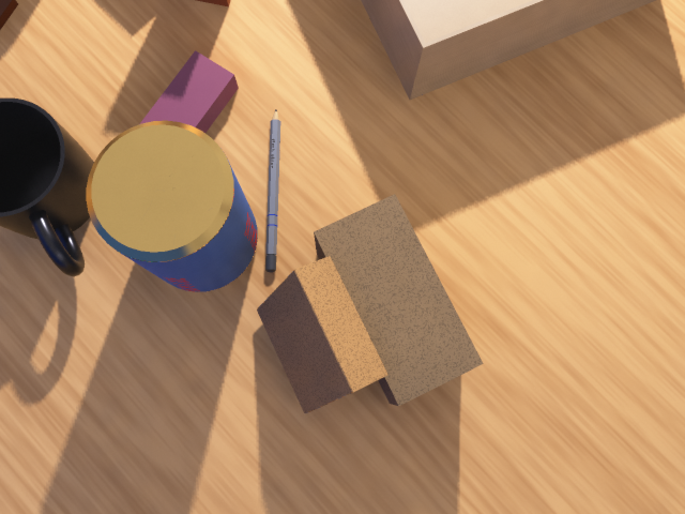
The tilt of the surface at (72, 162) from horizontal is 90°.
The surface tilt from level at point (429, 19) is 0°.
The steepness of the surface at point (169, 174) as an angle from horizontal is 0°.
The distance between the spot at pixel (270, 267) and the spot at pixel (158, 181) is 0.115 m.
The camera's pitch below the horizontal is 79°.
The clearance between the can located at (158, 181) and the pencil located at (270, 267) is 0.006 m.
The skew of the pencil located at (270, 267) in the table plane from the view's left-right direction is 89°.
